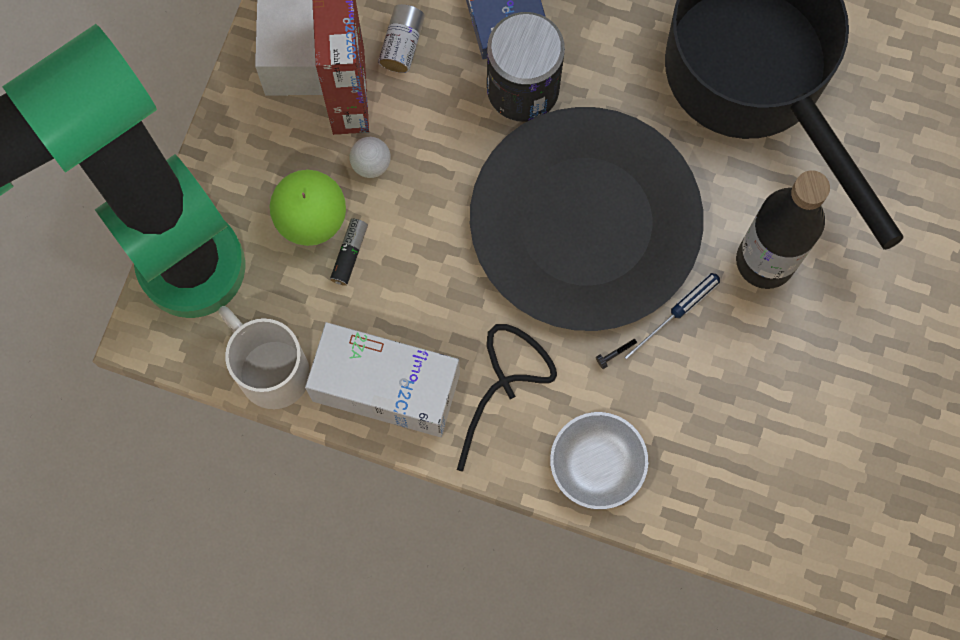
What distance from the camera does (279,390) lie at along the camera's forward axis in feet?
4.960

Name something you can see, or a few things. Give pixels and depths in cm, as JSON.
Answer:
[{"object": "bolt", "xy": [613, 354], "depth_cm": 158.9}, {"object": "bottle", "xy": [783, 232], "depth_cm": 146.4}]

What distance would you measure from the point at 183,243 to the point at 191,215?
0.090 ft

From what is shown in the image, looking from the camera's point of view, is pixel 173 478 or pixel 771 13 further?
pixel 173 478

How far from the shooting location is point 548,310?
1594 mm

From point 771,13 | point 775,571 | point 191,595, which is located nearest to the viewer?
point 775,571

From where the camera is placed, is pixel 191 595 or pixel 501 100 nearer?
pixel 501 100

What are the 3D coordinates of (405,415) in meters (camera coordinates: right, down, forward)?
(-0.069, 0.088, 1.513)

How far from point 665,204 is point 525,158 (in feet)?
0.482

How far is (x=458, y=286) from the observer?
161.5 cm

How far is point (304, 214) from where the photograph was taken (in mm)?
1564

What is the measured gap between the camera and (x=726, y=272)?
161.9 cm

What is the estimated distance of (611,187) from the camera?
64.38 inches

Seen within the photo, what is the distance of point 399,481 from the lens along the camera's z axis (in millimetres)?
2372

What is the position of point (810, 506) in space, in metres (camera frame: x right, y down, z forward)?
(0.316, 0.179, 1.565)

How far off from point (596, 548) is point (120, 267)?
2.691 feet

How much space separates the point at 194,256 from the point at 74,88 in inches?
11.84

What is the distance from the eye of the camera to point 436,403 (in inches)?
59.63
